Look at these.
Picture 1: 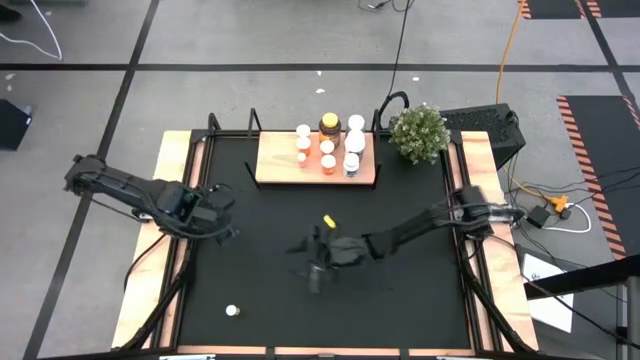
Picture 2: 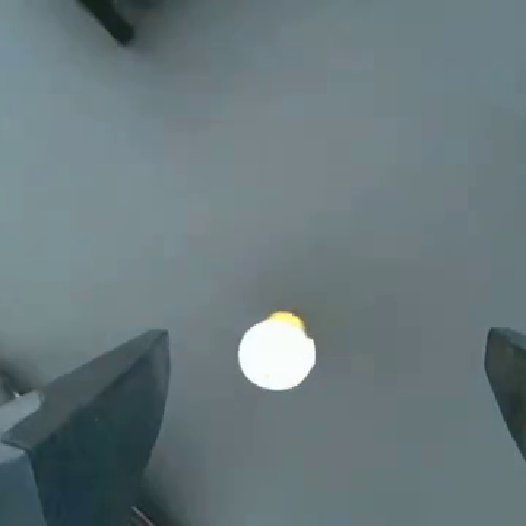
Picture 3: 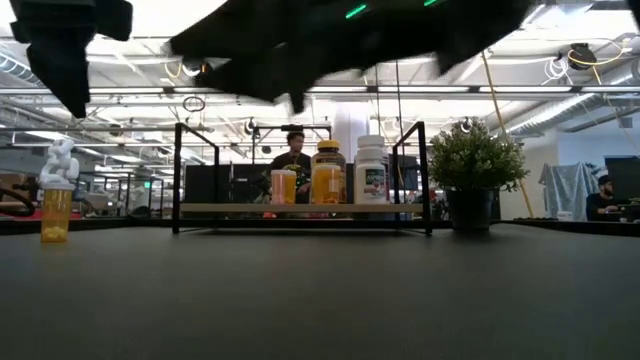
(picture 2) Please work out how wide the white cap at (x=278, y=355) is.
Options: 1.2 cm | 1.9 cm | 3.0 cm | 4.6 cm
3.0 cm
